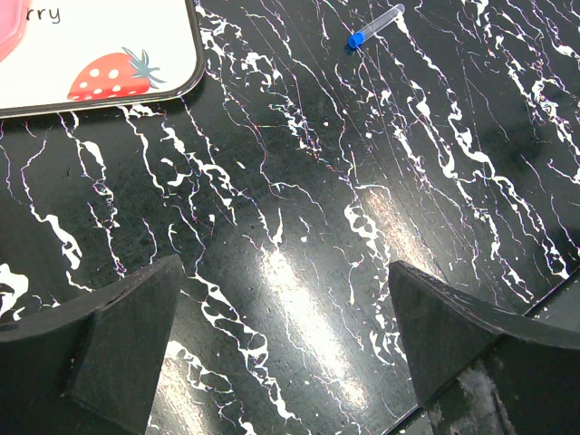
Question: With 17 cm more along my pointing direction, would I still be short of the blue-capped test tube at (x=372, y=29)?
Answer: yes

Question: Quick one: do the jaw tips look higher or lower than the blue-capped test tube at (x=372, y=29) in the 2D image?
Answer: In the 2D image, the jaw tips appear lower than the blue-capped test tube at (x=372, y=29).

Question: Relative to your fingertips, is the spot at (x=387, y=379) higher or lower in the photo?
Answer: The spot at (x=387, y=379) is lower in the photo.

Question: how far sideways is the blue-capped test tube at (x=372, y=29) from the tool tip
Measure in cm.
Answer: I'd say 9.3 cm right.

